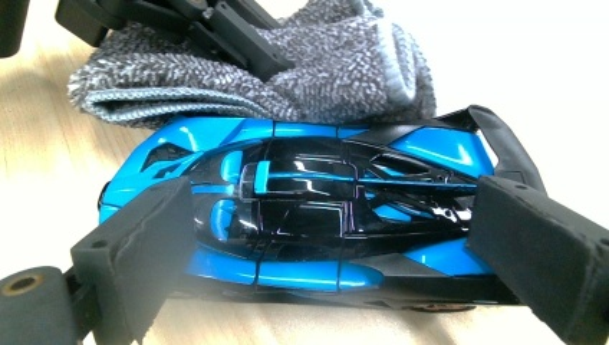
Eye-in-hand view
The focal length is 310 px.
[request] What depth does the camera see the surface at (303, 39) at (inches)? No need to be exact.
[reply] 5 inches
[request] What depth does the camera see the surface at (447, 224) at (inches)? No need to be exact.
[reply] 4 inches
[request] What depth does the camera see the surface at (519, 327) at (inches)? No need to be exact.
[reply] 4 inches
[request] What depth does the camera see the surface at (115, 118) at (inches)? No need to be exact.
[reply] 5 inches
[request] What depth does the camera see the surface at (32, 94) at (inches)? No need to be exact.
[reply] 6 inches
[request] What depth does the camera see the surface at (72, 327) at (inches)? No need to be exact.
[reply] 2 inches
